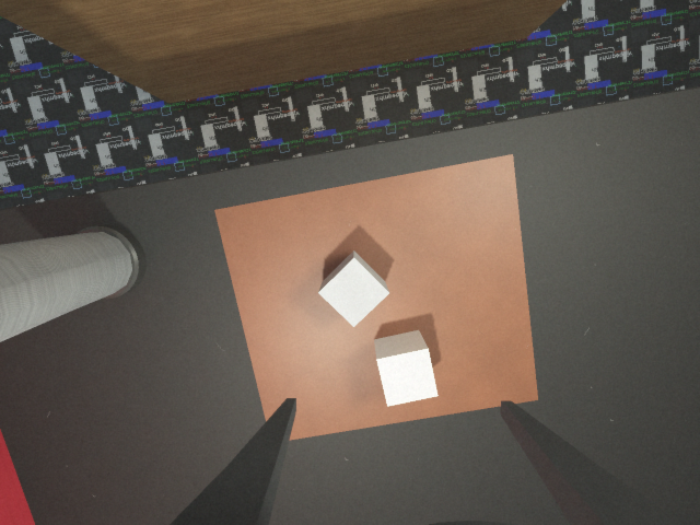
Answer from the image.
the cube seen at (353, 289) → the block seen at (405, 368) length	10.9 centimetres.
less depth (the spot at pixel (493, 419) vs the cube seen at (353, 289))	The cube seen at (353, 289).
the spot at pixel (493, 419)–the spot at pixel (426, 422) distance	9.2 centimetres.
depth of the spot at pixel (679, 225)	45.2 centimetres.
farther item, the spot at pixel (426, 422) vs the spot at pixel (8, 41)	The spot at pixel (8, 41).
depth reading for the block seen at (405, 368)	42.2 centimetres.
